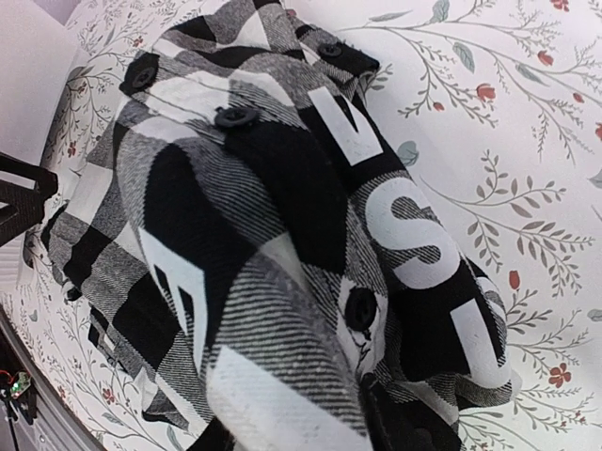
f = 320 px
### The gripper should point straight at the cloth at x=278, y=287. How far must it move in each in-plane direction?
I'd say 0.6cm to the left and 4.8cm up.

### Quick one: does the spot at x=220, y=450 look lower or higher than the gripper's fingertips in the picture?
The spot at x=220, y=450 is lower in the picture.

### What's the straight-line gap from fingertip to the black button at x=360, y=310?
The gap is 3.4cm.

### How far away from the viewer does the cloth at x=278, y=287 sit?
About 6.5cm.

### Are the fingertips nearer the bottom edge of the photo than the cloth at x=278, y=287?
Yes.

